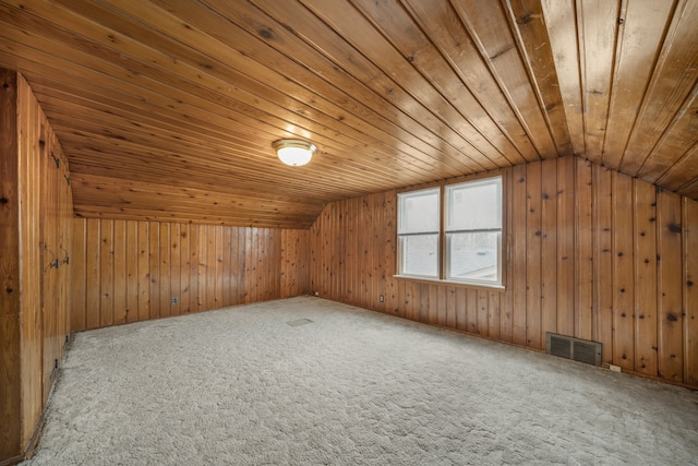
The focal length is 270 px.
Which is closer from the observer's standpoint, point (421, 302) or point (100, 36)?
point (100, 36)

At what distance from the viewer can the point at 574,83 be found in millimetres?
1319

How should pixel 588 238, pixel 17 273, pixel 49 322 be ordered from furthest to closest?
pixel 588 238
pixel 49 322
pixel 17 273

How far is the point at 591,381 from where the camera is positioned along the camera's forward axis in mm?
2184

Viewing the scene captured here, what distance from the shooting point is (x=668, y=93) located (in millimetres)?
1095

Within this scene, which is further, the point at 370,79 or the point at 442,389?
the point at 442,389

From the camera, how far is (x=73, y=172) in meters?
2.84

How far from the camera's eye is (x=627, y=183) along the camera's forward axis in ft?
7.88

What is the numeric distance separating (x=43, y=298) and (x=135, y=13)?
182 cm

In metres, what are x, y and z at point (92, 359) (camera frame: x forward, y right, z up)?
(2.50, -2.36, -1.16)

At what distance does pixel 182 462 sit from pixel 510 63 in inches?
98.6

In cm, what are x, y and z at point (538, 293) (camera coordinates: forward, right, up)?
(281, 196, -62)

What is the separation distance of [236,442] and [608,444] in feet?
6.77

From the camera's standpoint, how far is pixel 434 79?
1.41 metres

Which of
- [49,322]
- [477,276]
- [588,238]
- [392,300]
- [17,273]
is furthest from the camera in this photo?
[392,300]

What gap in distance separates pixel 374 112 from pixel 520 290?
247 centimetres

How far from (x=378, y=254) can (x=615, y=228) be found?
2744 mm

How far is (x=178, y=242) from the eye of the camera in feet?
13.7

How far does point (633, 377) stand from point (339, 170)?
328 cm

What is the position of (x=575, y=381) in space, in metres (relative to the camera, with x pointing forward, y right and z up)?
(2.18, 1.81, -1.19)

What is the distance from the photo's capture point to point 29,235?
1512mm

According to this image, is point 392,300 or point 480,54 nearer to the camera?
point 480,54

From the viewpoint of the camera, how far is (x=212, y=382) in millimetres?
2131
